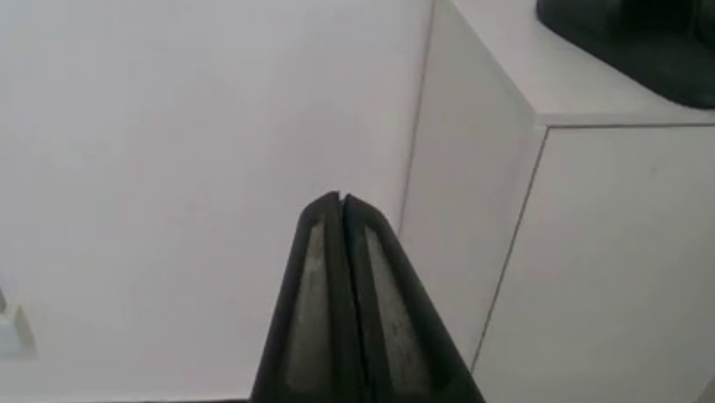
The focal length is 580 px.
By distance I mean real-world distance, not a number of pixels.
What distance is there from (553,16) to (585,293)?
0.753 ft

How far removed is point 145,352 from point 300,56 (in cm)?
54.8

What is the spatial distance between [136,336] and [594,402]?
2.116 ft

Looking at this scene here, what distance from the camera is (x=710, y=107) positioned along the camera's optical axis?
1.342ft

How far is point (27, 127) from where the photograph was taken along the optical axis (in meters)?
0.647

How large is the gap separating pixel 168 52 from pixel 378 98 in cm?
24.1

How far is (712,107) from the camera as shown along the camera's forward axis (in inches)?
16.11

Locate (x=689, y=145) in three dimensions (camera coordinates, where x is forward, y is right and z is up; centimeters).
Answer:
(41.0, 21.5, 3.6)

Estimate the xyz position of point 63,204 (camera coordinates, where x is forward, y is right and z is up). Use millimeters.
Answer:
(715, -379, -3)

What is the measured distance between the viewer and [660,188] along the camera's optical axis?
429 millimetres

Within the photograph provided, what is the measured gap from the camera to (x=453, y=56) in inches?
22.13

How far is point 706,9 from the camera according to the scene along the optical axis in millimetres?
511

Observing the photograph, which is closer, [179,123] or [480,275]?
[480,275]

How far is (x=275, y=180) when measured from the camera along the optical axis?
2.413 feet

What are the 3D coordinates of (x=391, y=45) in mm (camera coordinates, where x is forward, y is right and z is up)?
(656, 34, 168)

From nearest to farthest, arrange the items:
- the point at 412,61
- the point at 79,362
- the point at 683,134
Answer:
the point at 683,134, the point at 412,61, the point at 79,362

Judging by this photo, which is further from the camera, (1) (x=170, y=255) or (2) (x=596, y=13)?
(1) (x=170, y=255)

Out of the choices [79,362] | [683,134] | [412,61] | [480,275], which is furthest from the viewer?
[79,362]

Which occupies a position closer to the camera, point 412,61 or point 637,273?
point 637,273

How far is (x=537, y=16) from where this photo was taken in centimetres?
53.8

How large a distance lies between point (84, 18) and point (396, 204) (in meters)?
0.427

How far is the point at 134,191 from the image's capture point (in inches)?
28.29

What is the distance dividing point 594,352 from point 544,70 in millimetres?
261
